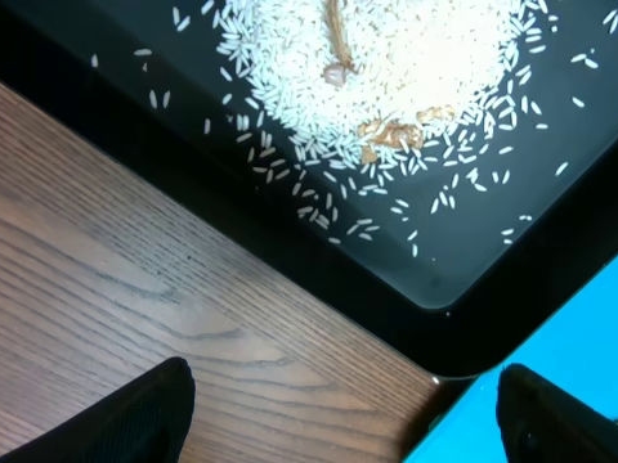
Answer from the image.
Input: Range to the rice at column 385, row 53? (in centimetres)
Output: 16.2 centimetres.
Input: How far into the scene is the spot at column 401, row 80, counting from the camera? (in centimetres)
Output: 16.7 centimetres.
Input: Does the spot at column 392, row 368 sit beyond the 9 centimetres mark from the camera? (Y/N)
Output: Y.
Input: what is distance of the spot at column 122, row 430 to the camera
(in centimetres)
Output: 7.0 centimetres.
Input: Give me the depth of the spot at column 343, row 380. (in centimetres)
Output: 23.1 centimetres.
